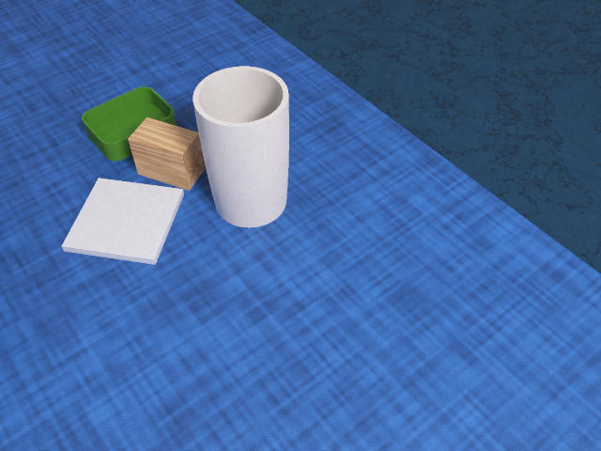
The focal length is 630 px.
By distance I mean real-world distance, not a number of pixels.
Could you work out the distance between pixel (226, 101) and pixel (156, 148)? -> 0.07 meters
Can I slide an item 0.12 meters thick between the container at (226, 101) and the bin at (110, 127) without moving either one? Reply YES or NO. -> NO
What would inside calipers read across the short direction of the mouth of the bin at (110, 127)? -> 0.05 meters
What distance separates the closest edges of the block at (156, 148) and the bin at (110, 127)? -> 0.01 meters
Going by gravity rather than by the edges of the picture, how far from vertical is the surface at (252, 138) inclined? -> 0°
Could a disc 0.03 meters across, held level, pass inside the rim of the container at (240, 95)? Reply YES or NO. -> YES
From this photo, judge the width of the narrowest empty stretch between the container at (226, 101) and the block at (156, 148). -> 0.02 meters
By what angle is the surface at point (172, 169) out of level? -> 90°
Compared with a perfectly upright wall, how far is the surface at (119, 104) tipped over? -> 0°
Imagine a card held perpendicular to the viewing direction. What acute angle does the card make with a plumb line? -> 50°
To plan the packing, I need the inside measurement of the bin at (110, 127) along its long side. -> 0.06 meters
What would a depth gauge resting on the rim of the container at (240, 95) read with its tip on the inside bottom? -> 0.10 meters
